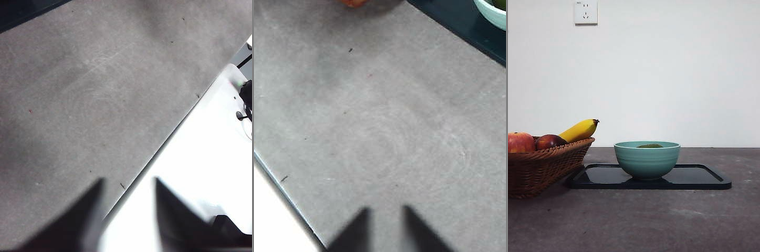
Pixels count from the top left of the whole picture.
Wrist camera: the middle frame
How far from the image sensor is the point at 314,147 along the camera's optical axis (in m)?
0.357

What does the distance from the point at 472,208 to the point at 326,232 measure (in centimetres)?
13.4

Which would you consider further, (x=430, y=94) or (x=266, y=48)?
(x=266, y=48)

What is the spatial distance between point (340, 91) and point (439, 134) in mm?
119

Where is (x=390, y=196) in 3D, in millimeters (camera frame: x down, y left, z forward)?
(65, -10, 315)

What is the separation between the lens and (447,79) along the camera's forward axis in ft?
1.135

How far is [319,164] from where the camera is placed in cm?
34.8

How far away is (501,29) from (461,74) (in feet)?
0.199

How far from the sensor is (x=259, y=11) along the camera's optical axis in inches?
18.01

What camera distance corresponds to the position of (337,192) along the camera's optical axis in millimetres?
331

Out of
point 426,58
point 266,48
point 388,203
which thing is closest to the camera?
point 388,203

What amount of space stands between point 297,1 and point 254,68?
0.337ft

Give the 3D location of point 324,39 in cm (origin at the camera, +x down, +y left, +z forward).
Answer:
(-10.2, 6.5, 41.0)

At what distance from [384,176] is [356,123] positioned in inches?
2.59

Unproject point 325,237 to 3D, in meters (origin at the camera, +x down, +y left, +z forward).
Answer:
(0.103, 0.050, 0.318)

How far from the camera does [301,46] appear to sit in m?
0.415

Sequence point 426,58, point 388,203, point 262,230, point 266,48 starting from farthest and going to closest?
point 266,48, point 426,58, point 262,230, point 388,203

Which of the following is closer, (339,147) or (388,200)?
(388,200)

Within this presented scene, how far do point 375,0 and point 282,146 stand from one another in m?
0.200

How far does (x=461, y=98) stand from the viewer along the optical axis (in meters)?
0.334

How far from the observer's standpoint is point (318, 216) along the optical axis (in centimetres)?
32.8

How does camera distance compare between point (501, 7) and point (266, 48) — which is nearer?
point (501, 7)

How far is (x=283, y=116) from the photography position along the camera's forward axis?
1.258 feet
